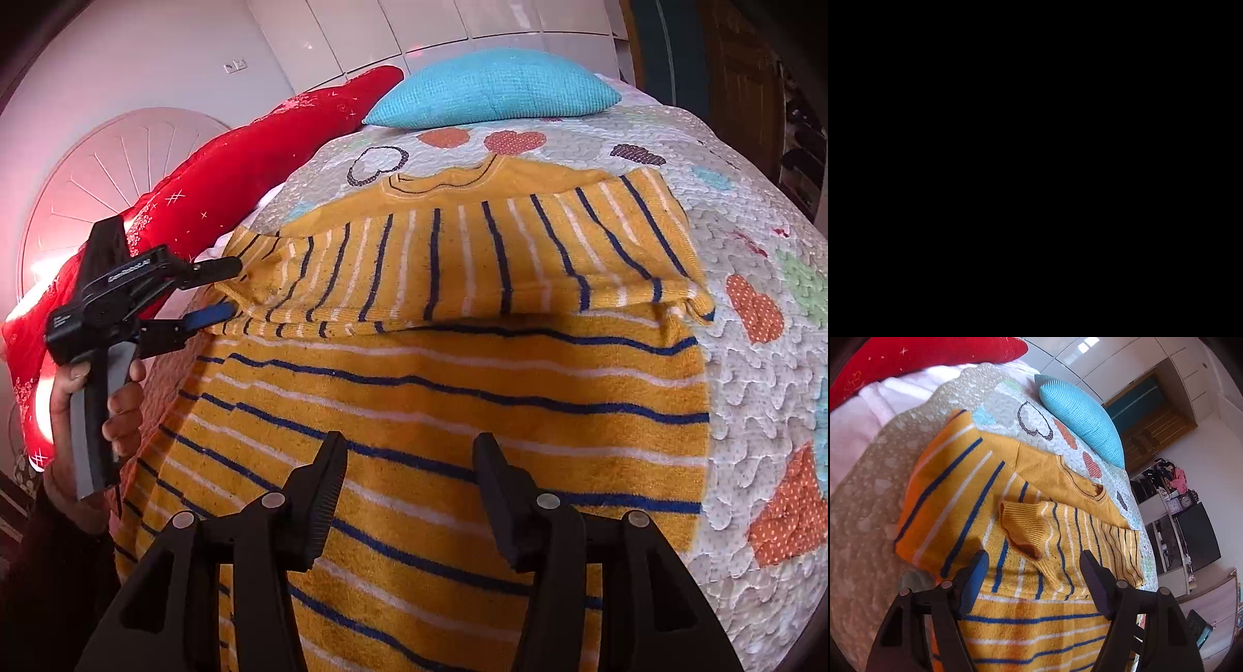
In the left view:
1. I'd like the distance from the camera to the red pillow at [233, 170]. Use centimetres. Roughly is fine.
49 centimetres.
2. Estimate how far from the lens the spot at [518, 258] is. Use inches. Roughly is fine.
7 inches.
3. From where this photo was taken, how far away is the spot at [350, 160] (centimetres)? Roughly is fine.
47 centimetres.
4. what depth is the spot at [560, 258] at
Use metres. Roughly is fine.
0.18 metres.
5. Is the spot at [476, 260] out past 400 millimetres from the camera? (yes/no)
No.
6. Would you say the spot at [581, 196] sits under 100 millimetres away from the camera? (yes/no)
No.
